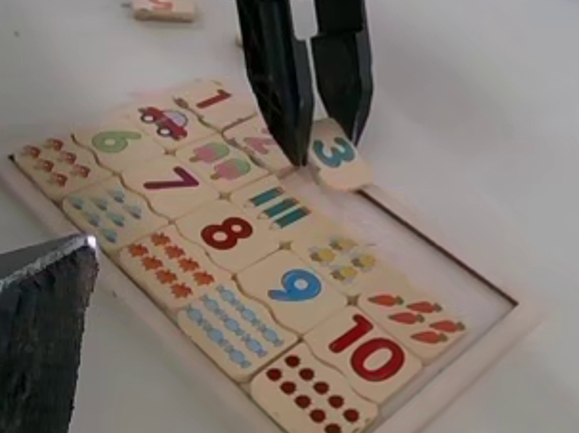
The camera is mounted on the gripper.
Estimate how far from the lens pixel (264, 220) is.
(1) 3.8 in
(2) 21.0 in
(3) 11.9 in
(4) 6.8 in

(3) 11.9 in

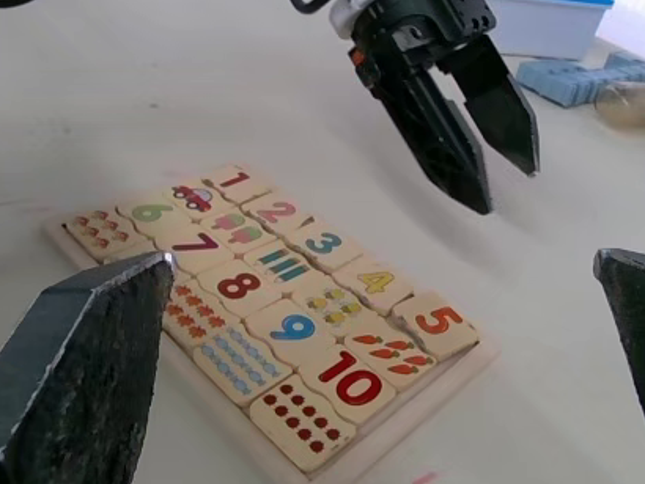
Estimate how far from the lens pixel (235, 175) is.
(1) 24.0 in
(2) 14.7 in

(2) 14.7 in

